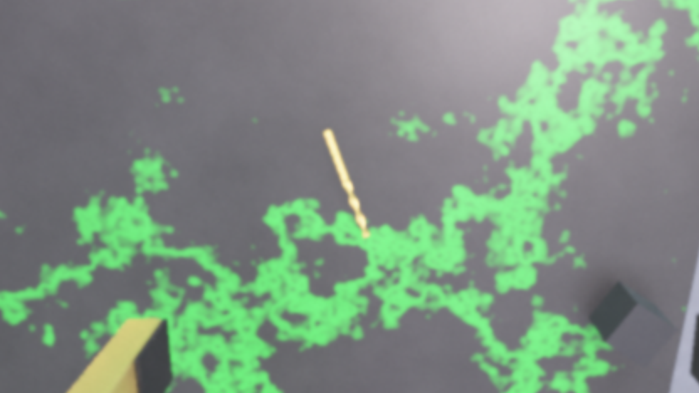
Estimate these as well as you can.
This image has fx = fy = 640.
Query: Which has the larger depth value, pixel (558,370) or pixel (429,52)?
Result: Pixel (558,370) is the farther one.
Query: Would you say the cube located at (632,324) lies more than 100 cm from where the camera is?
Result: no
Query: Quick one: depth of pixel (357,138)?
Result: It's about 40.9 cm away.
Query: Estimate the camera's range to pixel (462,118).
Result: Its depth is about 40.2 cm.
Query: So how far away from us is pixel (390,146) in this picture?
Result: 41.0 cm or so.
